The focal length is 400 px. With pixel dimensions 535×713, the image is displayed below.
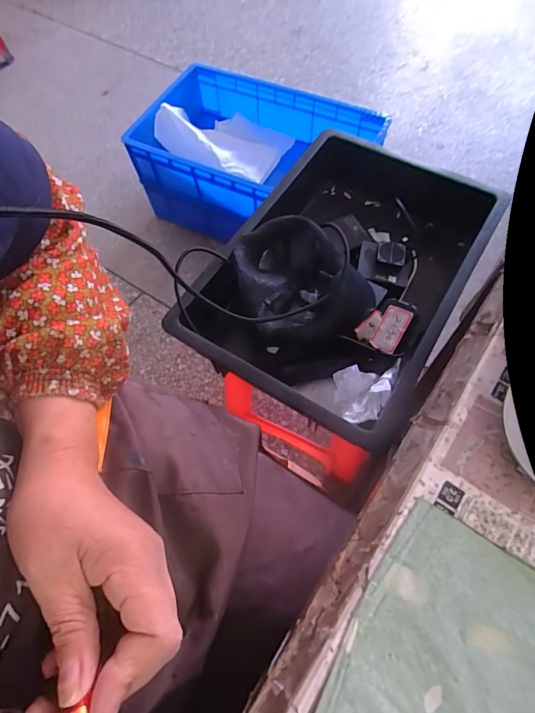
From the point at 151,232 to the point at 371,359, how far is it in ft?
3.622

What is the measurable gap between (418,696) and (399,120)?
1.881 m

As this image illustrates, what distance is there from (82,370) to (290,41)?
87.41 inches

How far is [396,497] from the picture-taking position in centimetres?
25.5

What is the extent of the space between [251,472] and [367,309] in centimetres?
28.5

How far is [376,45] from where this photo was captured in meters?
1.840

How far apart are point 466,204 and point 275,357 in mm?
386

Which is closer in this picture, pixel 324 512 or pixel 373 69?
pixel 324 512

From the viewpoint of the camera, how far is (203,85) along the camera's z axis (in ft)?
4.339

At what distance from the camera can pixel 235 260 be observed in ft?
1.773

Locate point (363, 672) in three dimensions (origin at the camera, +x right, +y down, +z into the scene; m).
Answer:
(0.051, 0.166, 0.208)

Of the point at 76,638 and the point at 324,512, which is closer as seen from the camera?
the point at 76,638

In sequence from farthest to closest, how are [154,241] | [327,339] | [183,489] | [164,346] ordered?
[154,241], [164,346], [327,339], [183,489]

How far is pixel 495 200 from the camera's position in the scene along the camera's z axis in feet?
1.917

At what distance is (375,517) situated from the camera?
25.5 centimetres

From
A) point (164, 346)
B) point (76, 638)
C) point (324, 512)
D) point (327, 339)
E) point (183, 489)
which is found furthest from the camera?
point (164, 346)

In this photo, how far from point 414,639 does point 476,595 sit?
0.139ft

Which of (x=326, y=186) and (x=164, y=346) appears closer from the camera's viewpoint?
(x=326, y=186)

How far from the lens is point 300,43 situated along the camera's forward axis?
1952 mm

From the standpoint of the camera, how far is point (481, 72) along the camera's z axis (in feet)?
5.691

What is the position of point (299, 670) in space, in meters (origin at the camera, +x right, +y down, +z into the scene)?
(0.018, 0.178, 0.225)

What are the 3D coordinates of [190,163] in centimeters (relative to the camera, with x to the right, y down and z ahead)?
(-21.4, -53.3, 109.7)

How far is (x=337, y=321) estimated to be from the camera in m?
0.530
